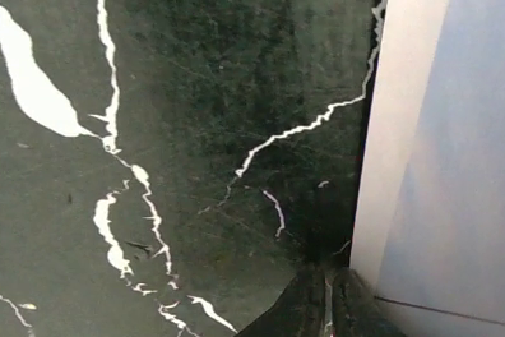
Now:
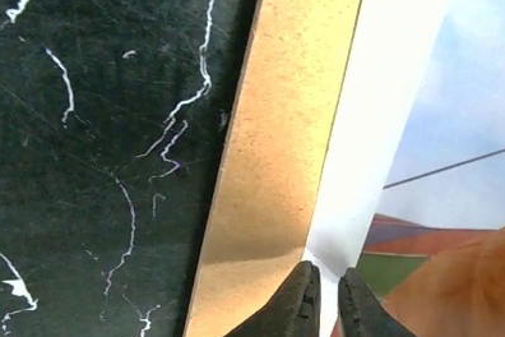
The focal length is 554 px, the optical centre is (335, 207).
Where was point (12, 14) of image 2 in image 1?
[239, 172]
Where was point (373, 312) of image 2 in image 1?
on the gripper
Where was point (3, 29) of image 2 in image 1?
[233, 183]
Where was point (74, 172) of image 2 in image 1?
[286, 270]
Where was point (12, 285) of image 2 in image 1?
out of view
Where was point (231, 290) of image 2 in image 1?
out of view
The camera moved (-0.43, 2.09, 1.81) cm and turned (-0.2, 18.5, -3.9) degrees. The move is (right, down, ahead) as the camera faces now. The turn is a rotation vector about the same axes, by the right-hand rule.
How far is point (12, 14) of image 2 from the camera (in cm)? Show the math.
In image 1: (239, 172)
Lens distortion: too large to triangulate
Depth ≈ 8.9 cm
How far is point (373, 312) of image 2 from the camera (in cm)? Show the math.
In image 1: it moves with the camera, so can't triangulate
Depth ≈ 10.6 cm
